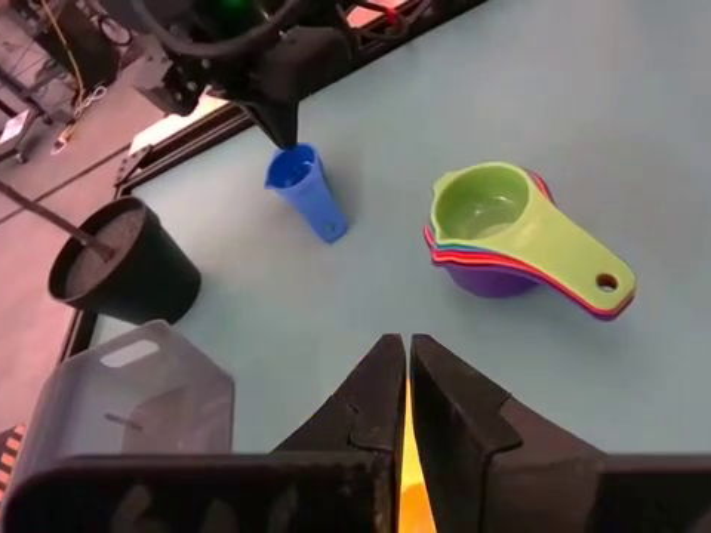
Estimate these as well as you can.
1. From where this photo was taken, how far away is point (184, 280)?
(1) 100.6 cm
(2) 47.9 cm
2
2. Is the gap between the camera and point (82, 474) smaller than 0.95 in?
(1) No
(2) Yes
1
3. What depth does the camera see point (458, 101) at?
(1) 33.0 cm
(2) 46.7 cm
2
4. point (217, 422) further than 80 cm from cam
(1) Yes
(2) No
2
